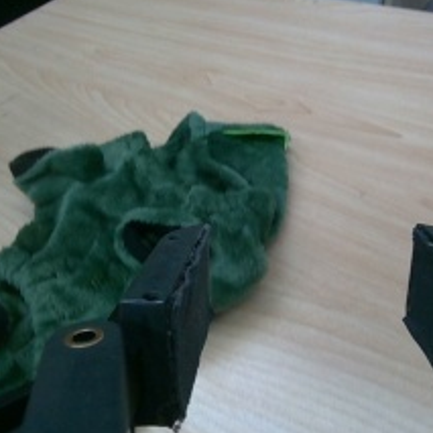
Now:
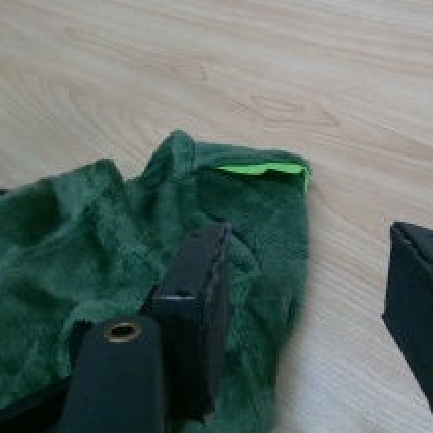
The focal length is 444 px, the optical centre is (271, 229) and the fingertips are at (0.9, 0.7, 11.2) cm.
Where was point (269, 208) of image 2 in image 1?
[260, 155]
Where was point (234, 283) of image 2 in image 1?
[237, 194]
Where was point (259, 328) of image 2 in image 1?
[255, 214]
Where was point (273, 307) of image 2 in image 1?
[263, 206]
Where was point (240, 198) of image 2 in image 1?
[240, 149]
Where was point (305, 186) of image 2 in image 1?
[285, 146]
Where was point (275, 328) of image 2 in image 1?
[265, 217]
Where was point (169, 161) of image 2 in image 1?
[186, 133]
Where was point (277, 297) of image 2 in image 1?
[266, 201]
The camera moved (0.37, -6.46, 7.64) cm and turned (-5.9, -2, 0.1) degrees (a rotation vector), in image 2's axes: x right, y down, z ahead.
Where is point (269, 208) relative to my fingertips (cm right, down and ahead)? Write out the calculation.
Same point in image 1: (260, 155)
Lens distortion: small
Corrected for the turn = (260, 155) rotated by (5.9, 2, -0.1) degrees = (275, 107)
Shift in y = 107 - 208 = -101 px
Pixels from centre = 107 - 229 = -122 px
Depth = (focal length × move down - pixels from centre × move ahead) / shift = (444 × (-6.46) - (-122) × 7.64) / (-101) = (-2868.24 - (-932.08)) / (-101) = -1936.16 / (-101) = 19.2 cm
Right of the camera = (x - centre x) × depth / focal length = (269 - 271) × 19.2 / 444 = -0.1 cm
Down from the camera = (y - centre y) × depth / focal length = (208 - 229) × 19.2 / 444 = -0.9 cm
Offset = (right, down, depth) - fingertips = (-0.1, -0.9, 19.2) - (0.9, 0.7, 11.2) = (-1.0, -1.6, 8.0) cm
Between the fingers? no
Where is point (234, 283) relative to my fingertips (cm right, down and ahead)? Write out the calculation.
Same point in image 1: (237, 194)
Lens distortion: small
Corrected for the turn = (237, 194) rotated by (5.9, 2, -0.1) degrees = (252, 148)
Shift in y = 148 - 283 = -135 px
Pixels from centre = 148 - 229 = -81 px
Depth = (focal length × move down - pixels from centre × move ahead) / shift = (444 × (-6.46) - (-81) × 7.64) / (-135) = (-2868.24 - (-618.84)) / (-135) = -2249.4 / (-135) = 16.7 cm
Right of the camera = (x - centre x) × depth / focal length = (234 - 271) × 16.7 / 444 = -1.4 cm
Down from the camera = (y - centre y) × depth / focal length = (283 - 229) × 16.7 / 444 = 2.0 cm
Offset = (right, down, depth) - fingertips = (-1.4, 2.0, 16.7) - (0.9, 0.7, 11.2) = (-2.3, 1.3, 5.5) cm
Between the fingers? no
